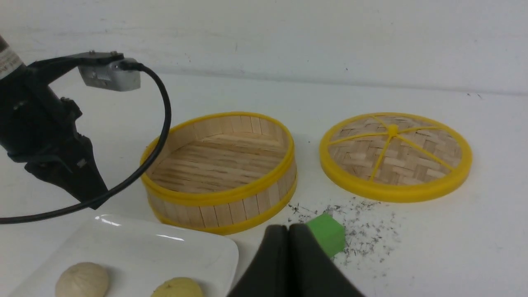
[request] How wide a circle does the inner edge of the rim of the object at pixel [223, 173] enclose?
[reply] 206mm
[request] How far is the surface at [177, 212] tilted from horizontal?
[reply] 89°
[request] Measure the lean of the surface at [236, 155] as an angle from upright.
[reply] 86°
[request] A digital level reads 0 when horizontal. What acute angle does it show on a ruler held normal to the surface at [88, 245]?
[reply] 88°
